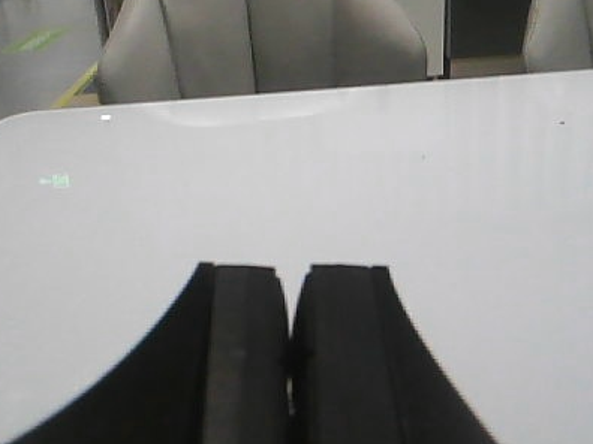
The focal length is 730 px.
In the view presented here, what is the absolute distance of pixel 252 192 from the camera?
25.21 inches

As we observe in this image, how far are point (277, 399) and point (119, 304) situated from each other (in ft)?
1.38

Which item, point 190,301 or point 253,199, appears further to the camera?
point 253,199

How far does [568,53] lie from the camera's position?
100.9cm

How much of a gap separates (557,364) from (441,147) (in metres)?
0.33

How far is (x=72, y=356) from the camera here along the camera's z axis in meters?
0.44

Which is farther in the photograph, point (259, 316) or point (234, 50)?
point (234, 50)

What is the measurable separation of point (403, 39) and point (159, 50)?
365 millimetres

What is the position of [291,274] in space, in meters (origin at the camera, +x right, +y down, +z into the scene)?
(-0.004, 0.035, 0.507)

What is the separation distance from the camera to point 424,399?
86 mm

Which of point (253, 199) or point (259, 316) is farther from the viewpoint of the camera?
point (253, 199)

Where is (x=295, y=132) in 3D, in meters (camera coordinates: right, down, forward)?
(-0.001, -0.095, 0.773)

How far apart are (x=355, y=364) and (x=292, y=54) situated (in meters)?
1.09

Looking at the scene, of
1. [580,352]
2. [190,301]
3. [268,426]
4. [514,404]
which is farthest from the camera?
[580,352]

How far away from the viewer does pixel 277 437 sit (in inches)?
3.20

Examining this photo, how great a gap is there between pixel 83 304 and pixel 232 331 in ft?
1.38

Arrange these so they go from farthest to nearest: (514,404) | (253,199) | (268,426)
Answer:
(253,199)
(514,404)
(268,426)

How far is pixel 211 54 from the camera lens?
112.7 centimetres

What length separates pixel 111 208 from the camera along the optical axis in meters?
0.63

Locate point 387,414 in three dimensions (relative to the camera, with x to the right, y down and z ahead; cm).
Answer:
(1.0, 2.1, 8.3)

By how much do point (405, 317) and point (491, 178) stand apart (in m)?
0.55

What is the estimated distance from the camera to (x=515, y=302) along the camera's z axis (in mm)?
460

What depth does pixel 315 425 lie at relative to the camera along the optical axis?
0.08 m
